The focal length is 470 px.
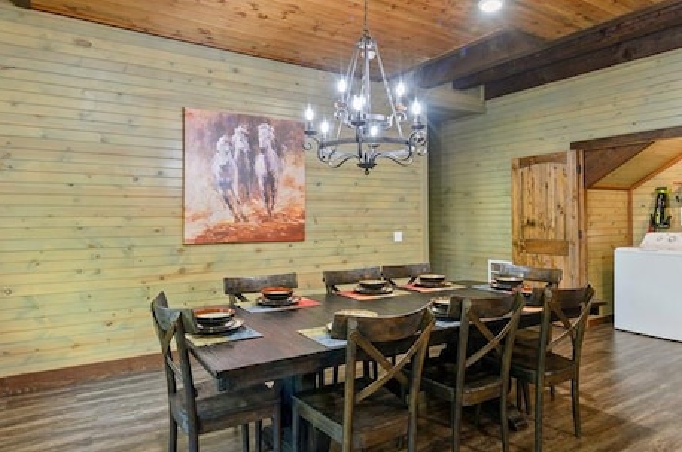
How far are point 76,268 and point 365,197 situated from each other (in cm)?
304

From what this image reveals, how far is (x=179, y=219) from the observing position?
428 centimetres

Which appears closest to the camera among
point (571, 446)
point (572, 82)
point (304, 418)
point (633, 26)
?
point (304, 418)

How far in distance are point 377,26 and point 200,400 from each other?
10.9 feet

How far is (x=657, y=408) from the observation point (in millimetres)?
3316

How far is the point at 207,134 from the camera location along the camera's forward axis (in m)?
4.37

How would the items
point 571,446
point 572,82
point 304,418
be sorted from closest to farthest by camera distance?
point 304,418 < point 571,446 < point 572,82

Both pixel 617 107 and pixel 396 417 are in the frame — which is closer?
pixel 396 417

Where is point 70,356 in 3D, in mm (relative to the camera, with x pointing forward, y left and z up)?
(3795, 2228, -1072)

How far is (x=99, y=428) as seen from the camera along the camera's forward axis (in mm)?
2949

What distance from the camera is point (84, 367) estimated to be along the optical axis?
12.6 feet

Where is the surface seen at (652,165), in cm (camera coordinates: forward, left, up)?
(594, -385, 75)

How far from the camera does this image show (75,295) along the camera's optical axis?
3814 mm

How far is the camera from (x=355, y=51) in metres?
4.44

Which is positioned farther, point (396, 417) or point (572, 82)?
point (572, 82)

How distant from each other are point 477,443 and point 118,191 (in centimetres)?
337

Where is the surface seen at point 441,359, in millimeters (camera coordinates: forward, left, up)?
(2987, -628, -838)

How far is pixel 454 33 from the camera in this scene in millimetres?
4302

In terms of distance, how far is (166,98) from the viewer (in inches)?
165

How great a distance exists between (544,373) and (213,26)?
12.0ft

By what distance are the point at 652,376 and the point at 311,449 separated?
10.3 feet

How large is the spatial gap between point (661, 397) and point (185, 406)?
3367mm
